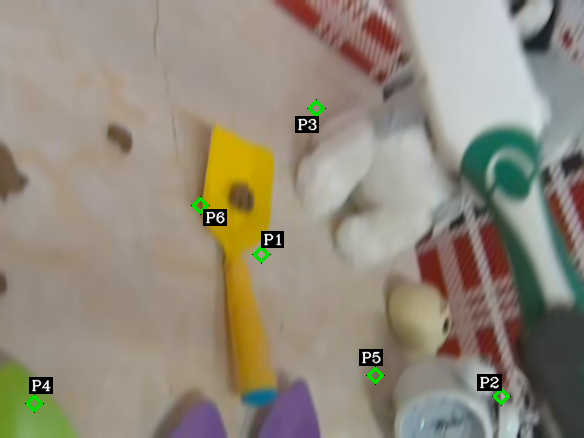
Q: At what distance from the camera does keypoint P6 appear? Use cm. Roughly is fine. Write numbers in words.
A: forty-one centimetres
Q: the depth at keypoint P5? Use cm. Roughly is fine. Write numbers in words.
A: forty-nine centimetres
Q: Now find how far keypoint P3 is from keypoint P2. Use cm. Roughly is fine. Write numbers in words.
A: thirty-three centimetres
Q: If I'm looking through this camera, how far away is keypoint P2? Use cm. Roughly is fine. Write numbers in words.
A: forty-four centimetres
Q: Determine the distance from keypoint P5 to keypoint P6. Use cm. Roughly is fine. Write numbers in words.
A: twenty-two centimetres
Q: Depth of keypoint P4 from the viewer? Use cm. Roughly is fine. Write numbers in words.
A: twenty-four centimetres
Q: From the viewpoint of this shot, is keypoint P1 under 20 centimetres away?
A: no
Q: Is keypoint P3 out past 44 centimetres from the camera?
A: yes
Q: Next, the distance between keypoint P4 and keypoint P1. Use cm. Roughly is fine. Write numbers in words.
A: twenty-three centimetres
